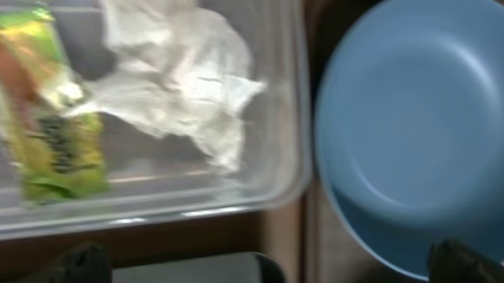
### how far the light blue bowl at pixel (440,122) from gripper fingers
0.267 meters

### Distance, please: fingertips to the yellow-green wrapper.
0.180 meters

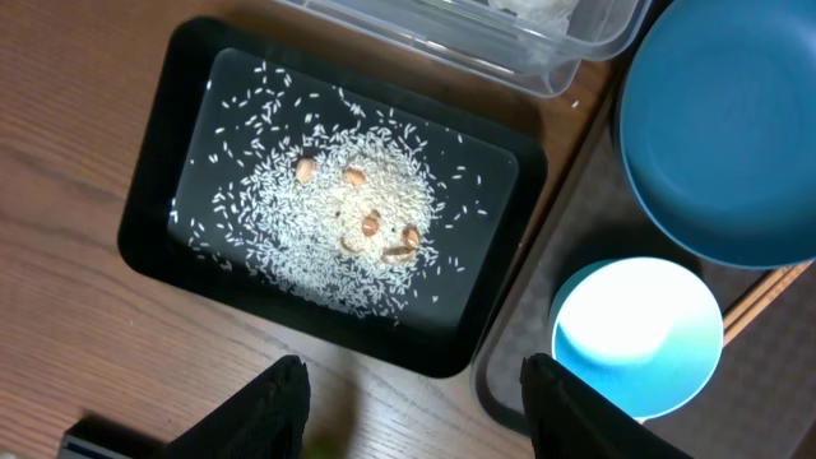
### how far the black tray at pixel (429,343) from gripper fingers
0.250 meters

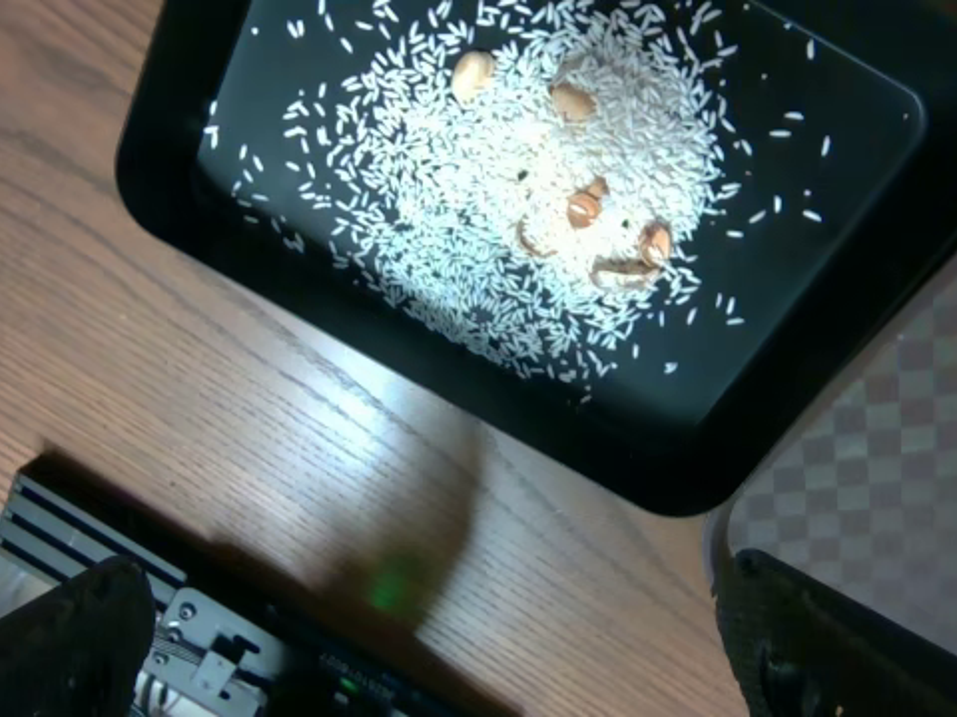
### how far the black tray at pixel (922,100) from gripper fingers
0.251 meters

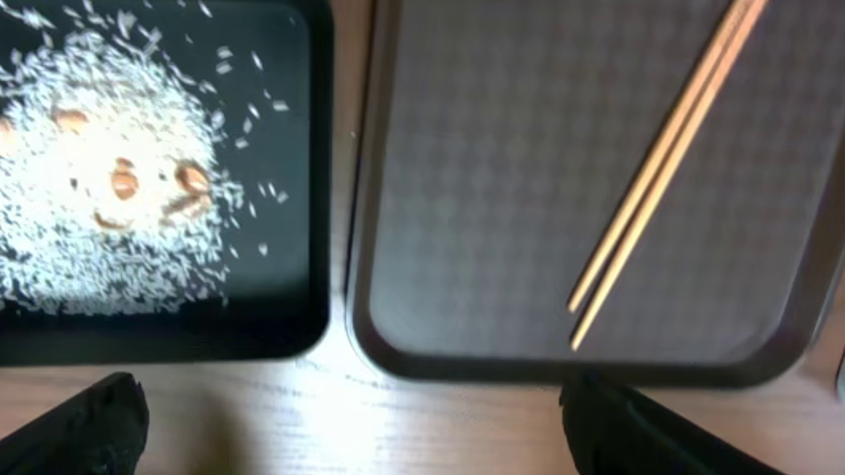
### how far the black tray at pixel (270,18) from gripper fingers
0.211 meters

